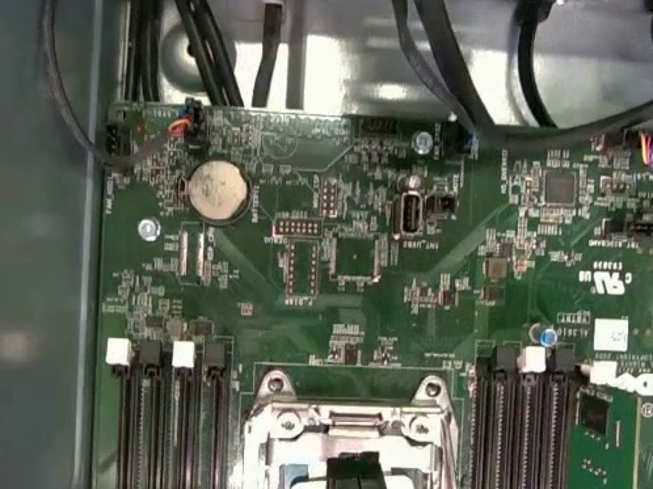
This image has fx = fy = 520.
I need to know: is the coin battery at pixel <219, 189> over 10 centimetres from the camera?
yes
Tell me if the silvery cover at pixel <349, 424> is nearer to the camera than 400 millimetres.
yes
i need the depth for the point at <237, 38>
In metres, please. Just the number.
0.203
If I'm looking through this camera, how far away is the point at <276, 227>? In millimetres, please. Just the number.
184
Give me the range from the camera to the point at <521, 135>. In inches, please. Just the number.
7.1
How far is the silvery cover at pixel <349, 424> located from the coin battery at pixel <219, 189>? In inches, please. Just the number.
3.6
